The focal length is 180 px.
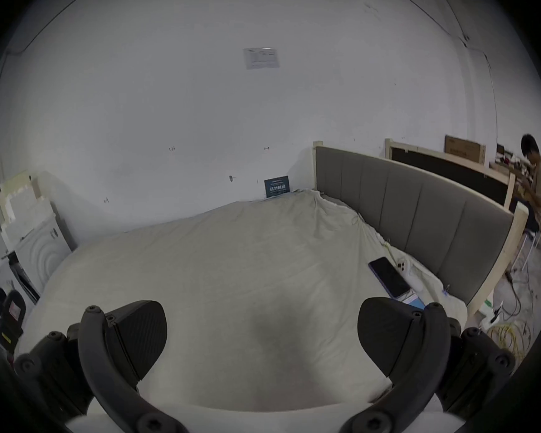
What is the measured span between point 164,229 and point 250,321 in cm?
84.5

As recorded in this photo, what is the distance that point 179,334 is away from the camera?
1.279 feet

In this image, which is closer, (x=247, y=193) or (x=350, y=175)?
(x=350, y=175)

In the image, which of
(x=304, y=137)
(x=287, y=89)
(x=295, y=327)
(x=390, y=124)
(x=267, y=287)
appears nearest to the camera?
(x=295, y=327)

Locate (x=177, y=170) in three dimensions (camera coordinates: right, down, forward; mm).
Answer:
(-604, -300, 1032)

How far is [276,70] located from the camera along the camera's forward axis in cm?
91.5

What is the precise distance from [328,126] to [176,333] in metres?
1.454

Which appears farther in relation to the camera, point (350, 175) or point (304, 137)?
point (304, 137)

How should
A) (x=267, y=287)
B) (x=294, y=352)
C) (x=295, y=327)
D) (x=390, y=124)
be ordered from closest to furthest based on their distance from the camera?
1. (x=294, y=352)
2. (x=295, y=327)
3. (x=267, y=287)
4. (x=390, y=124)

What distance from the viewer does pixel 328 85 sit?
1029mm

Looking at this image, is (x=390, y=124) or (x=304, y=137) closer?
(x=304, y=137)

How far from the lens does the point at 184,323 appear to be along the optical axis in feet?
1.394

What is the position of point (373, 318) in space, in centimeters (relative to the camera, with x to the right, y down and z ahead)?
(5.4, 5.3, 7.2)

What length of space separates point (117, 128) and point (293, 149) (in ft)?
4.068

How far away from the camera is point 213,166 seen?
1092 mm

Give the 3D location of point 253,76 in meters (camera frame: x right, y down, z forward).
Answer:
(-0.103, -0.897, 0.900)

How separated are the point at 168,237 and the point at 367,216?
1.030m

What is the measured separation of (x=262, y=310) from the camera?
46.3 cm

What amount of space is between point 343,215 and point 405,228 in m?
0.322

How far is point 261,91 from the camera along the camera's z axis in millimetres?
962

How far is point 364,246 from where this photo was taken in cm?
61.3

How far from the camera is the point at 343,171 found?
860 millimetres

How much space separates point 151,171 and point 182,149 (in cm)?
26.3
